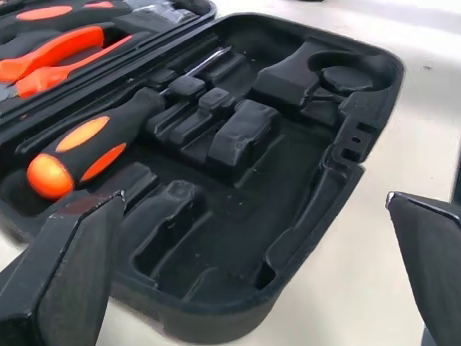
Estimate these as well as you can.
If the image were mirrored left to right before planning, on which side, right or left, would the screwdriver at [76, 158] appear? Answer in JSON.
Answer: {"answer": "right"}
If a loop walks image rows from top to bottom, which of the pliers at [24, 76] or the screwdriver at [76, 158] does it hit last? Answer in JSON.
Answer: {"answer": "the screwdriver"}
